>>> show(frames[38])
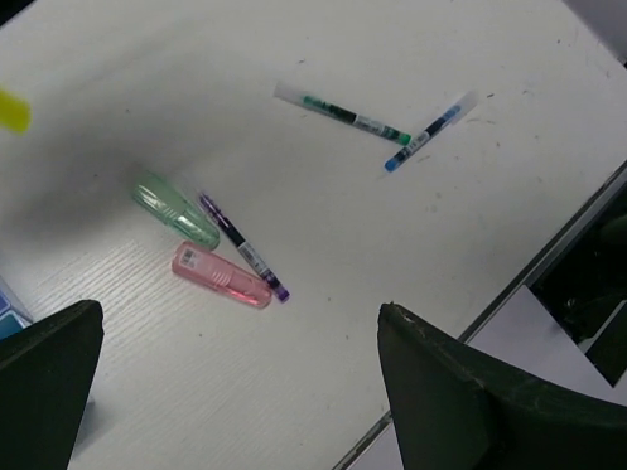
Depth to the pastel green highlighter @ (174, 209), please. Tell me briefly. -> Roughly 408 millimetres.
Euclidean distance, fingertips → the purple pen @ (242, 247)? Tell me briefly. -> 267 millimetres in a straight line.
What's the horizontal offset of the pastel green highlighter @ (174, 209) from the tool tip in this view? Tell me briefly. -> Approximately 62 millimetres to the left.
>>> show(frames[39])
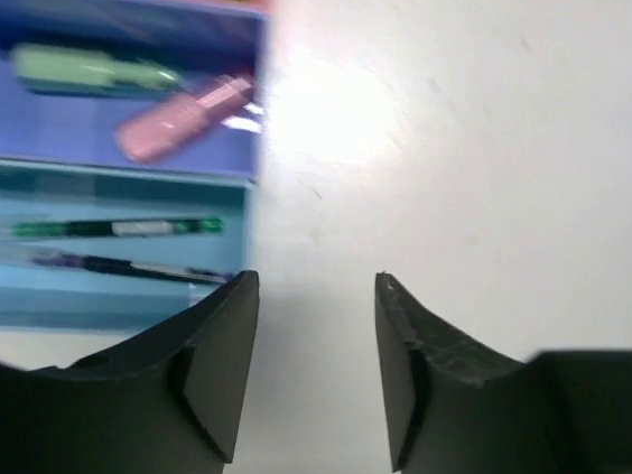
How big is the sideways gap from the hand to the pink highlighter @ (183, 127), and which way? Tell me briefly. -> 78 millimetres to the left, more or less.
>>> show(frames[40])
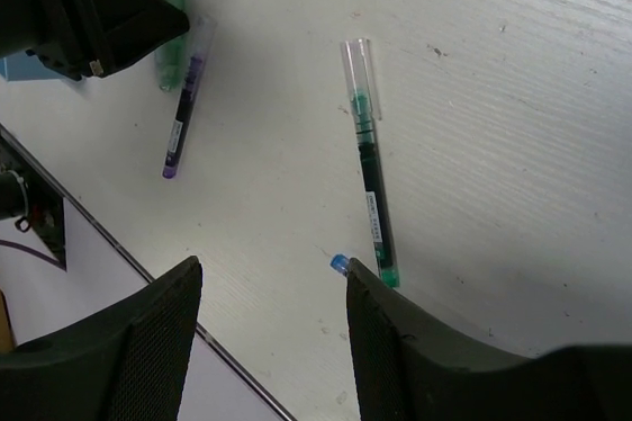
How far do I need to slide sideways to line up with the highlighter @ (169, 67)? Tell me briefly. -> About 89 millimetres to the left.
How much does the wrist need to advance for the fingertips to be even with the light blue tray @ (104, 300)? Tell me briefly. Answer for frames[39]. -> 47 millimetres ahead.
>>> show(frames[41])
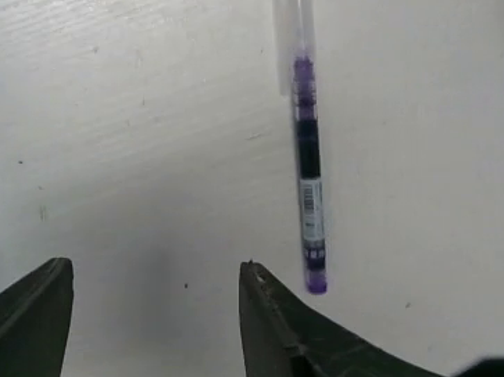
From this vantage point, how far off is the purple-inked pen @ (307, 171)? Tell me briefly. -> Maybe 248 millimetres.
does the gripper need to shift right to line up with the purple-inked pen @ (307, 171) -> Yes.
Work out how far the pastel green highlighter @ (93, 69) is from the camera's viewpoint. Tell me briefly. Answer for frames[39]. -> The depth is 237 millimetres.
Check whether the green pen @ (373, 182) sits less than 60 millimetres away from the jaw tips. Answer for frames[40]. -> No.
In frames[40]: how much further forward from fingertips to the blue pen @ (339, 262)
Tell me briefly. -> Something like 74 millimetres.
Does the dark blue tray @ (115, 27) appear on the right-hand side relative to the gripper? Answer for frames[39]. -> No.
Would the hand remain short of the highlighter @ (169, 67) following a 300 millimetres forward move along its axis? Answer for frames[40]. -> No.
